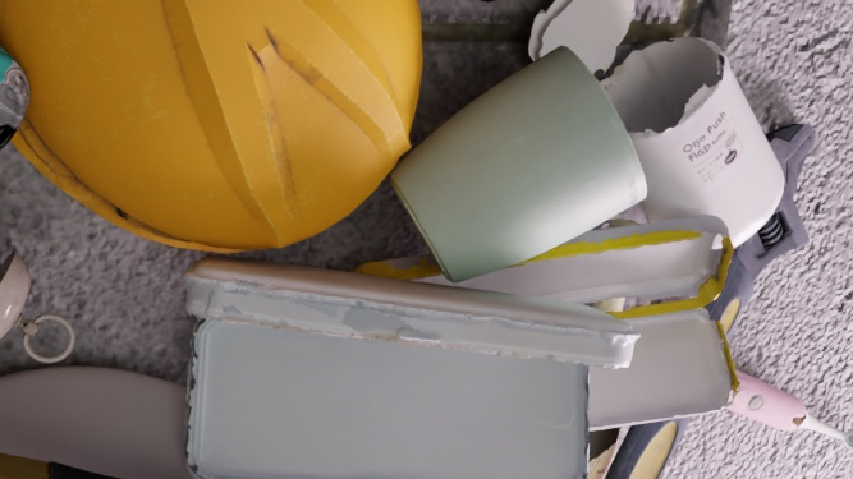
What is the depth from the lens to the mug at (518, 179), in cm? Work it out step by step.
Opposite edges: (417, 229), (617, 112)
Real span parallel to the image plane: about 11.5 cm
Span in pixels = sqrt((617 - 417)^2 + (229 - 112)^2) = 232 px
Focal length: about 1170 px
Distance from the camera = focal length * real span / span in pixels = 1170 * 11.5 / 232 = 58.0 cm
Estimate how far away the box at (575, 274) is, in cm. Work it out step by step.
Opposite edges: (359, 272), (715, 218)
Real span parallel to the image plane: about 19.5 cm
Span in pixels = sqrt((715 - 359)^2 + (272 - 218)^2) = 360 px
Distance from the camera = focal length * real span / span in pixels = 1170 * 19.5 / 360 = 63.4 cm
